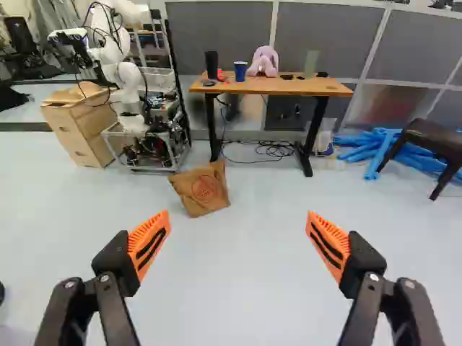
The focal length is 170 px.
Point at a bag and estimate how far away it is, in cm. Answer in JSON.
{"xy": [201, 189], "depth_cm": 113.7}
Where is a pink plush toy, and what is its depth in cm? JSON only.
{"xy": [265, 61], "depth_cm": 127.8}
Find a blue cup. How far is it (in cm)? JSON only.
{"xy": [240, 65], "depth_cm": 113.6}
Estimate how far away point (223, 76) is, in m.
1.334
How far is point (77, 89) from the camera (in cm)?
136.4
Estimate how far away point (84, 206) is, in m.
1.197
